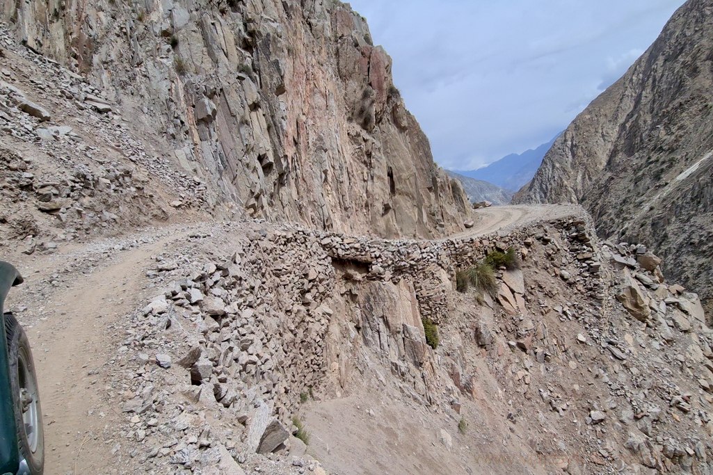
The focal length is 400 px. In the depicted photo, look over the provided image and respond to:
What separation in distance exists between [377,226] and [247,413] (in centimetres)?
1880

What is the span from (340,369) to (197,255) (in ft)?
16.8

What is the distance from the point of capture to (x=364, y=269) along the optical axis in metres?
13.1

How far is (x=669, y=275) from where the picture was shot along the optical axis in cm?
2911

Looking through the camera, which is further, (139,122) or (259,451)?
(139,122)

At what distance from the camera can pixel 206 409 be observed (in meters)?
5.12

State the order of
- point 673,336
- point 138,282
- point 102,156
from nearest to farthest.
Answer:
point 138,282, point 102,156, point 673,336

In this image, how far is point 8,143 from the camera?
977 centimetres

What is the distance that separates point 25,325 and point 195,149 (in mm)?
10827

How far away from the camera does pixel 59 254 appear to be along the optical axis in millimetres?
8844

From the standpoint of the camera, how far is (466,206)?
2912cm

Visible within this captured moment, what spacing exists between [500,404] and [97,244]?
13016mm

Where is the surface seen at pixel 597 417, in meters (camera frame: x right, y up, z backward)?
(8.33, -6.23, -13.67)

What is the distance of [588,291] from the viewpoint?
17.1 meters

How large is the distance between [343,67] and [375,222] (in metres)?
9.90

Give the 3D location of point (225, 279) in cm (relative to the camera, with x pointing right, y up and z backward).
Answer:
(-261, -85, -789)

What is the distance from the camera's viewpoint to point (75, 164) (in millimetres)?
10883

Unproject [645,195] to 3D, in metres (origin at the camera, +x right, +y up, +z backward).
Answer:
(29.93, 4.32, -40.88)

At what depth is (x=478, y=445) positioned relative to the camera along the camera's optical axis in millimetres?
11586

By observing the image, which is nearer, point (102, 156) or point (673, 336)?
point (102, 156)

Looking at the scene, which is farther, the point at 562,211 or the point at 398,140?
the point at 398,140

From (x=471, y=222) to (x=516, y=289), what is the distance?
1139 cm

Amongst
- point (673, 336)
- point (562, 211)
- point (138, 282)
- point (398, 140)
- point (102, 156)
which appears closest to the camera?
point (138, 282)
